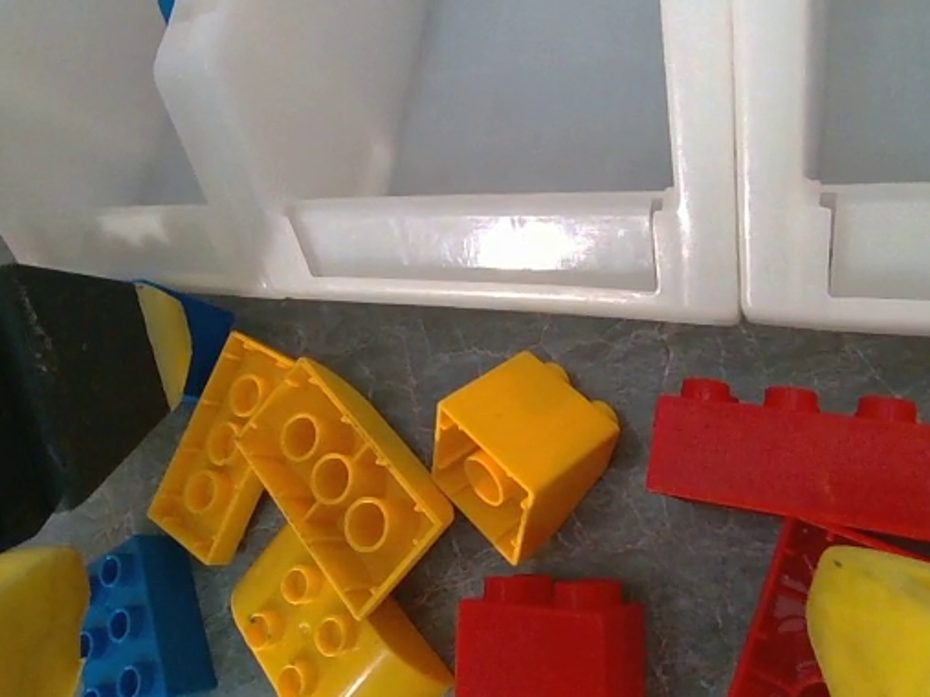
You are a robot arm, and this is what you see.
1. Camera view: the blue brick seen at 143,641 left or right of the gripper?
left
2. tool tip to the red lego seen at 547,650, in tool frame
(Unit: cm) Positive means left and up and forward.
-1.9, -4.8, 2.8
3. Determine whether the yellow cube seen at 523,446 is positioned to the right of the gripper in the frame.
yes
4. How far ahead, along the approach direction, is the yellow cube seen at 523,446 from the gripper fingers? (Unit: cm)
6.0
5. Does the robot need to move its hand up or down, as its camera sees things, to point at the blue brick seen at 143,641?
down
